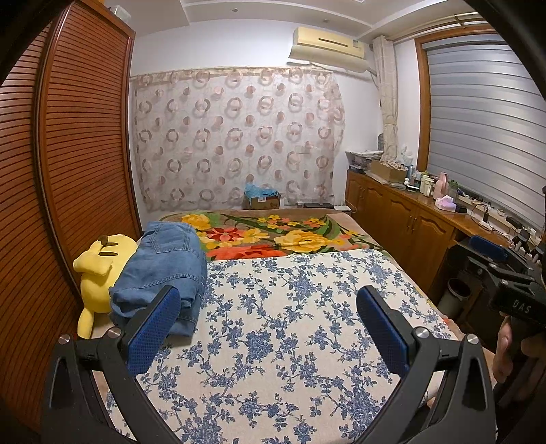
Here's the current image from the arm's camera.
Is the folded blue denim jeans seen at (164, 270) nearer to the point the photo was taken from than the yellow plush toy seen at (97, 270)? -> yes
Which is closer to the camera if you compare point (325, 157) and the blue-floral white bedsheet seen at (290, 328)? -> the blue-floral white bedsheet seen at (290, 328)
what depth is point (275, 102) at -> roughly 1780 millimetres
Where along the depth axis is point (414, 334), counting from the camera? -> roughly 61 millimetres
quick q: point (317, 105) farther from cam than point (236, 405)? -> yes
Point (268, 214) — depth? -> roughly 1512 millimetres
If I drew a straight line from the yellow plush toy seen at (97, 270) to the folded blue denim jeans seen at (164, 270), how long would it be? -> roughly 357 millimetres
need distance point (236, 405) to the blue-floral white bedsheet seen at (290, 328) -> roughly 173 millimetres
